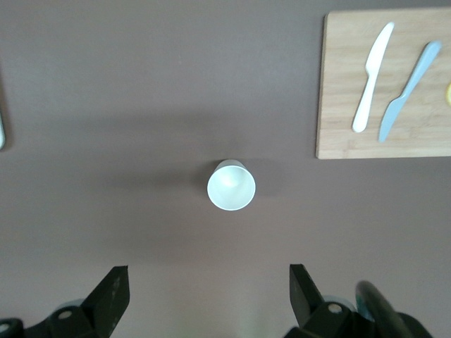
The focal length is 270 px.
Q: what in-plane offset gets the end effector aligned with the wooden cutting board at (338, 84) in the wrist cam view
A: 20.2 cm right, 17.0 cm up
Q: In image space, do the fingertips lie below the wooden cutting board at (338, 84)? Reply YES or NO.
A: YES
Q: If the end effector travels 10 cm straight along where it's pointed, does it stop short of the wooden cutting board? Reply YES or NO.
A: YES
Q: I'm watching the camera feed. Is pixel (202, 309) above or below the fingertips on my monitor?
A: below
